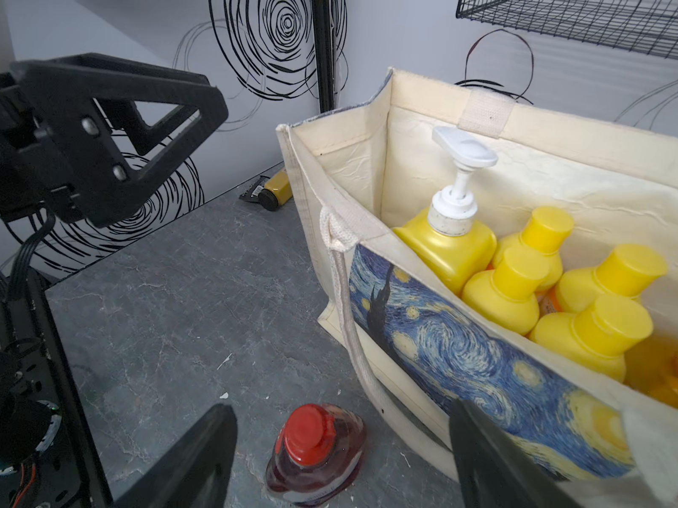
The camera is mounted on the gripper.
The camera is separated from the surface at [174, 252] by 0.537 metres.
Judging by eye, the surface at [138, 454] is 0.335 metres from the camera.
The distance between the camera and the surface at [108, 321] comes out to 0.449 metres.
The surface at [512, 444] lies at roughly 0.072 metres from the camera.
The surface at [227, 37] lies at roughly 0.568 metres from the camera.
Comparing how far the surface at [381, 185] and the surface at [99, 176] are from the camera, the nearer is the surface at [99, 176].
